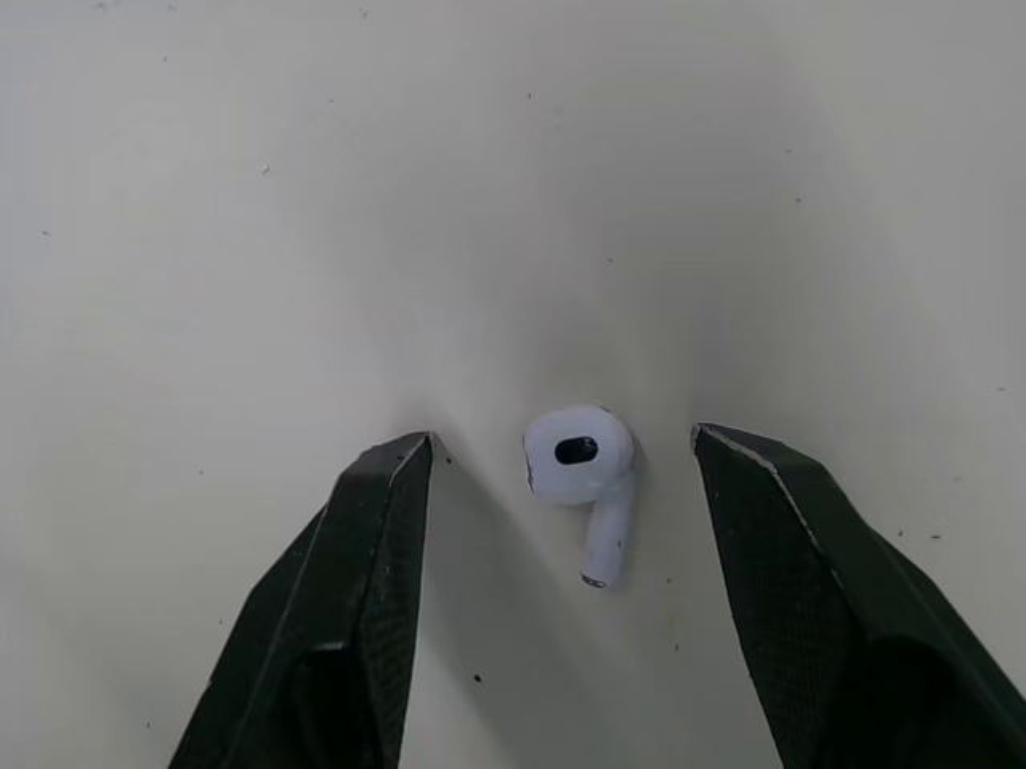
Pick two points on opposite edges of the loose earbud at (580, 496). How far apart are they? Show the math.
Real size ~ 1.4 cm
Edges: (545, 498), (633, 494)
Apparent size = sqrt((633 - 545)**2 + (498 - 494)**2) = 88 px
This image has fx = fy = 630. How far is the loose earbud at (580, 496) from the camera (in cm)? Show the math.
Distance = focal length * real size / apparent size = 630 * 1.4 / 88 = 10.0 cm
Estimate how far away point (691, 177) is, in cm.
9.8
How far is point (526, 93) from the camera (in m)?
0.097
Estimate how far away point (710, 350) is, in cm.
10.1
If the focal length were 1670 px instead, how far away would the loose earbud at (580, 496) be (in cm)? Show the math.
Distance = focal length * real size / apparent size = 1670 * 1.4 / 88 = 26.6 cm
